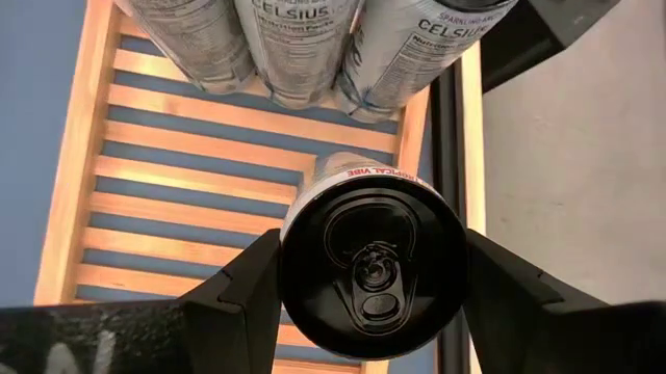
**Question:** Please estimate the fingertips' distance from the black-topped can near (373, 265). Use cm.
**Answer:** 1.6 cm

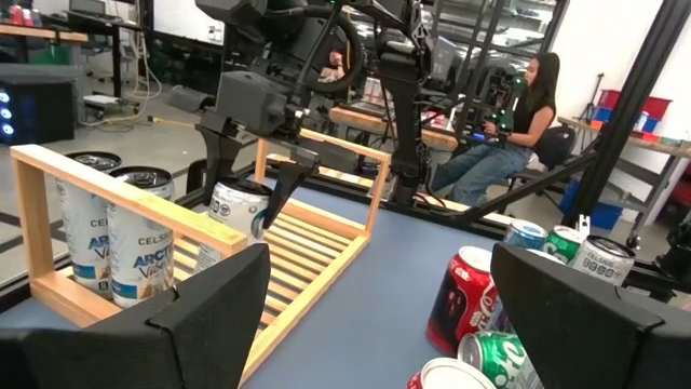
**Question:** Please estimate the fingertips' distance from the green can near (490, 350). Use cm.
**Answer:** 32.9 cm

